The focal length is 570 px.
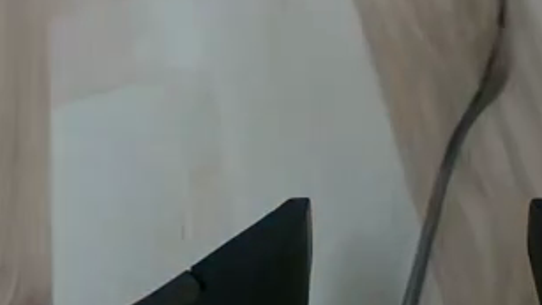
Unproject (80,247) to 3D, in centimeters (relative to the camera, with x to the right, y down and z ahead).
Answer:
(-4.5, 2.3, 15.0)

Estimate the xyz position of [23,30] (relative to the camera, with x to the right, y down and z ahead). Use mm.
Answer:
(-71, -36, 180)

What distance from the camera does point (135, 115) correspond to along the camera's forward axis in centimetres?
16.0

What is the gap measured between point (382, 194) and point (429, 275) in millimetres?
22

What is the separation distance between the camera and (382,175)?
138 mm

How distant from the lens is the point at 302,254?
9.4cm

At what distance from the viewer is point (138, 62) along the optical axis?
0.546 ft

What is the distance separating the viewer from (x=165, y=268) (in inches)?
5.62

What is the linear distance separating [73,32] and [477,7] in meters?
0.116

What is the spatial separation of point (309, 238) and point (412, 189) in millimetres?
46

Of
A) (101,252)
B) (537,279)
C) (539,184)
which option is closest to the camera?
(537,279)

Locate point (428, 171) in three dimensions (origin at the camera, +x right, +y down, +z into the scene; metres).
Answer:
(0.038, 0.005, 0.135)

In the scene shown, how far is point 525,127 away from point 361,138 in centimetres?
4.1

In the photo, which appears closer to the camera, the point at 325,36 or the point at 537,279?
the point at 537,279

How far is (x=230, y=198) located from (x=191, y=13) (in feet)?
0.190

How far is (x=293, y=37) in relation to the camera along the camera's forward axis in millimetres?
158

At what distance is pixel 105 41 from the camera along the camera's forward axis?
0.172 metres

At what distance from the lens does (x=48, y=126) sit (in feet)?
0.542

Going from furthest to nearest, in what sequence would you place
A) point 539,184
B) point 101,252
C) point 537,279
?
point 101,252 → point 539,184 → point 537,279

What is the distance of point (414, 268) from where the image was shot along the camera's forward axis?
0.421ft

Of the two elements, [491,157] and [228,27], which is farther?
[228,27]
